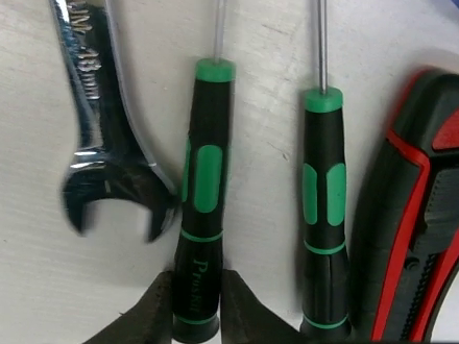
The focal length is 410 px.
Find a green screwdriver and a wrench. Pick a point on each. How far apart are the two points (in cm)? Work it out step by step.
Green screwdriver: pixel (202, 197), depth ≈ 11.4 cm
Wrench: pixel (94, 119), depth ≈ 10.7 cm
Gap across the image ≈ 3.5 cm
Depth gap = 11.4 - 10.7 = 0.7 cm
Total distance = √(gap across the image² + depth gap²) = √(3.5² + 0.7²) = 3.6 cm
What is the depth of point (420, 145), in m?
0.107
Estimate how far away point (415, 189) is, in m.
0.114
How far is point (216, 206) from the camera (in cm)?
11.7
